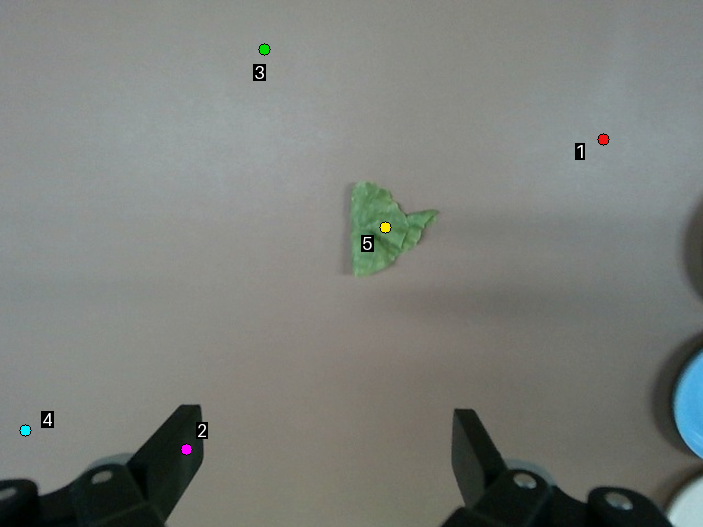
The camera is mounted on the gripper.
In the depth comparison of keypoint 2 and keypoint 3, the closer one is keypoint 2.
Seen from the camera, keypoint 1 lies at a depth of 50.2 centimeters.
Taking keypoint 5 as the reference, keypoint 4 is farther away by 8.3 centimeters.
